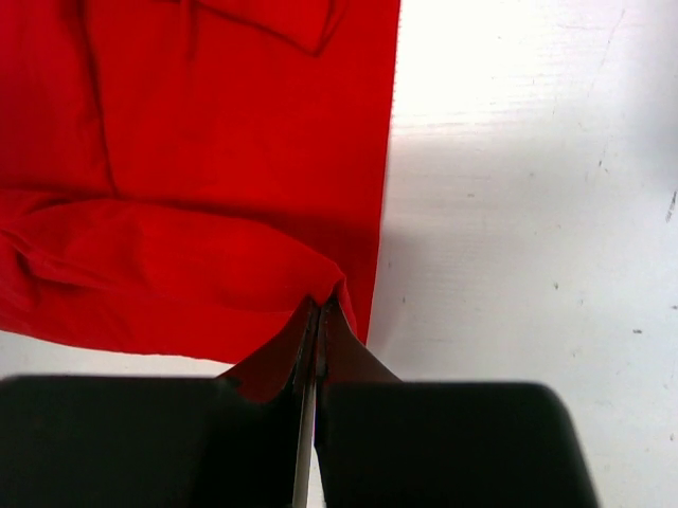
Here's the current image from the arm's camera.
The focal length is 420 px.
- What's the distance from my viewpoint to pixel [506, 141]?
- 203 millimeters
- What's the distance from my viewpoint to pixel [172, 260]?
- 224 millimeters
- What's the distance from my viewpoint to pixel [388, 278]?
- 233 millimeters
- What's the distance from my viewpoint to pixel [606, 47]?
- 185 millimeters
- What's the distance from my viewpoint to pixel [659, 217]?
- 204 millimeters
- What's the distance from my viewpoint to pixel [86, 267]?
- 227 millimeters
